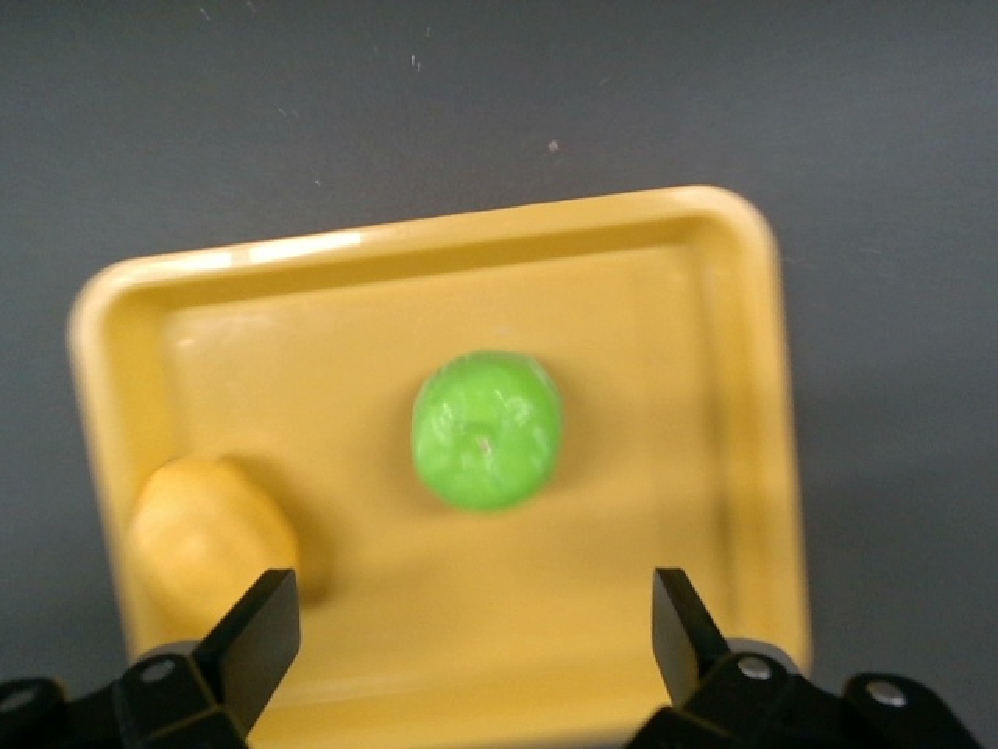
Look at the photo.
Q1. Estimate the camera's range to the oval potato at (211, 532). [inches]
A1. 10.7 inches.

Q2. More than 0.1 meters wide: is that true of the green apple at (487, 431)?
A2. No.

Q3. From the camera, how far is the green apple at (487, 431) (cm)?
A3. 24.6 centimeters.

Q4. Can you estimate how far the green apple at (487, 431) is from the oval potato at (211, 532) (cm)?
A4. 13.7 centimeters.

